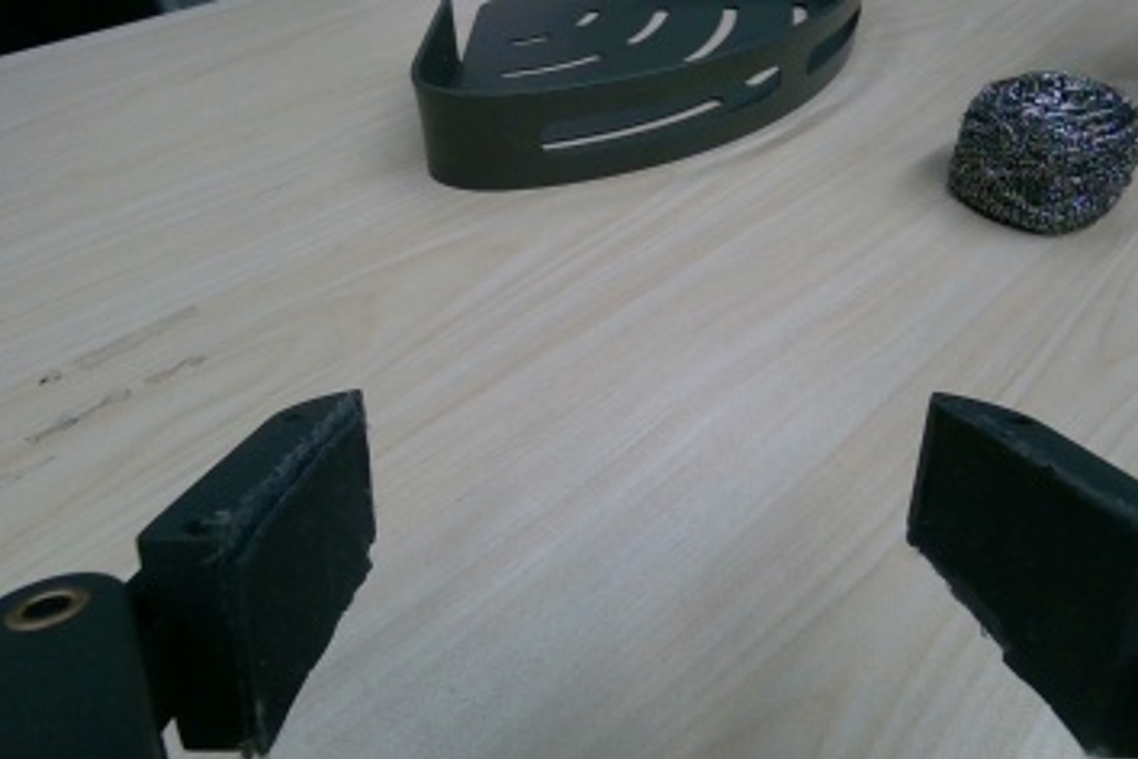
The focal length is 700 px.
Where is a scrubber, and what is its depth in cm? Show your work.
Position in the image: (1046, 149)
Edge pixels: (1022, 230), (1073, 74)
Apparent span = √((1073 − 1022)² + (230 − 74)²) = 164 px
True span ≈ 5.8 cm
Depth = focal length × true span / apparent span = 700 × 5.8 / 164 = 24.8 cm
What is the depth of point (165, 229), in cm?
27.7
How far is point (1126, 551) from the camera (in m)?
0.067
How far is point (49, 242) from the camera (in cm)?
27.4
